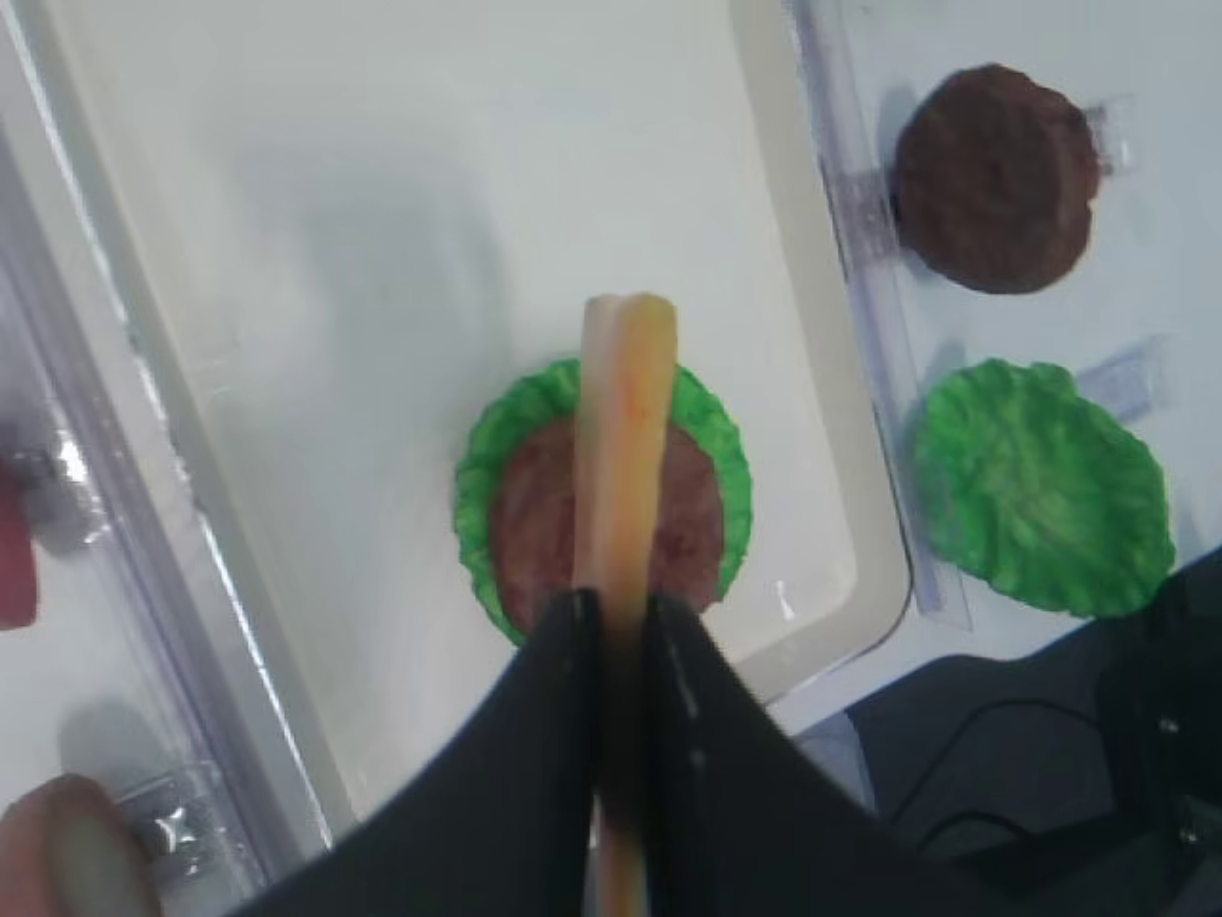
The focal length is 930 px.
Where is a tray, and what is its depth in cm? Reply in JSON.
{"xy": [367, 205], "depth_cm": 32.5}
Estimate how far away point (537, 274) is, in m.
0.349
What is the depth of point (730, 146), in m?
0.374
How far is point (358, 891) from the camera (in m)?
0.060
